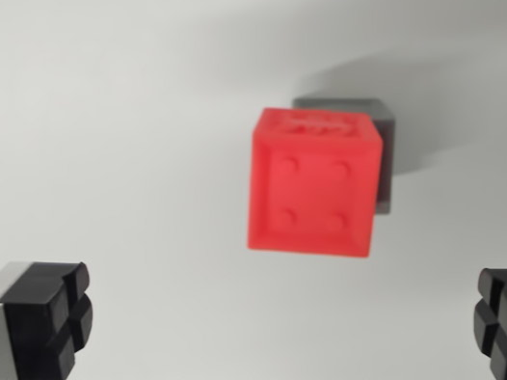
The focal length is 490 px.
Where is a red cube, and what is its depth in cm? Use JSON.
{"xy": [316, 157], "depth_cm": 20.4}
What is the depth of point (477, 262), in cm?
33.6
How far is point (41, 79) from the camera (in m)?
0.298
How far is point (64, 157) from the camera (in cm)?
31.2
